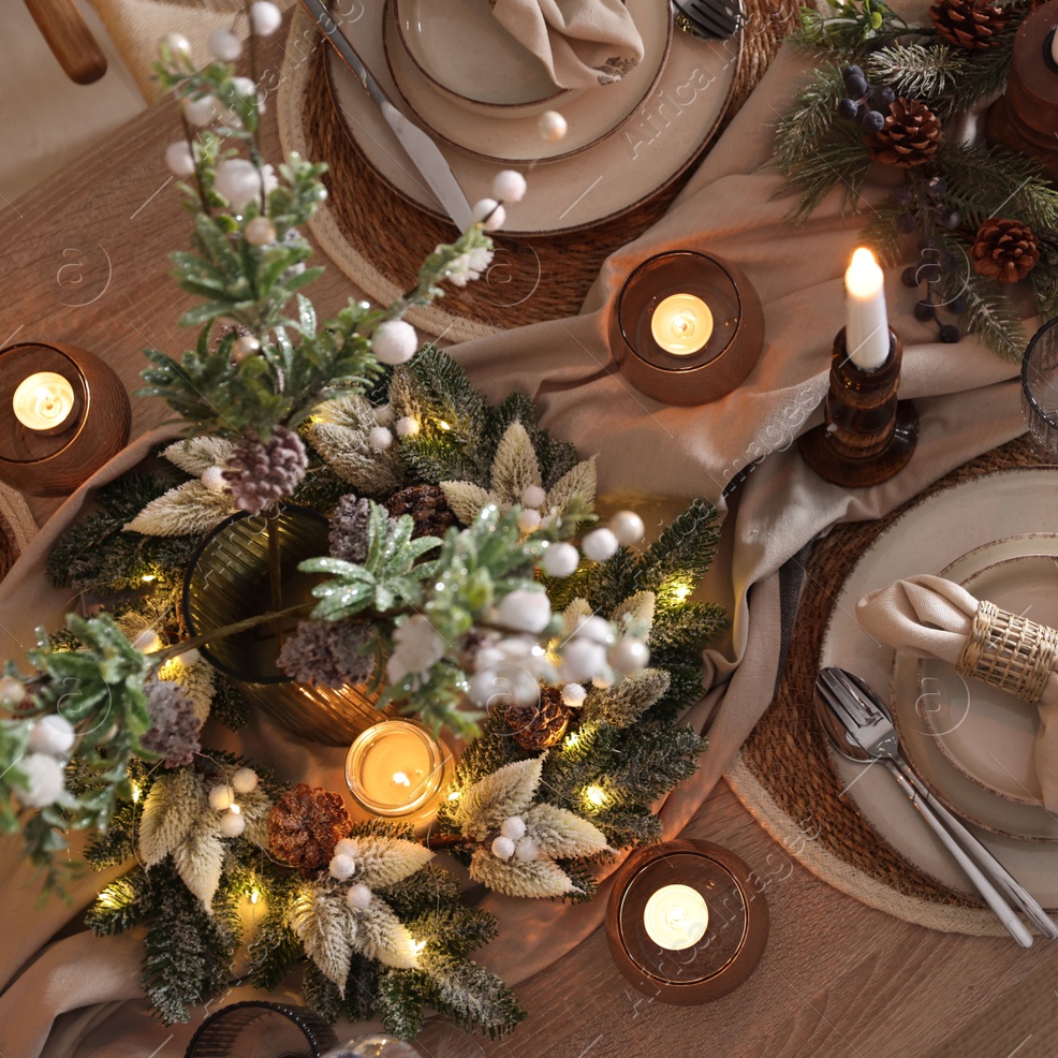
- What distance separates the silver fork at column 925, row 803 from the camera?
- 0.912 m
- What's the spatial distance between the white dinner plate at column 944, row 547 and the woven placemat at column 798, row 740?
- 0.153 m
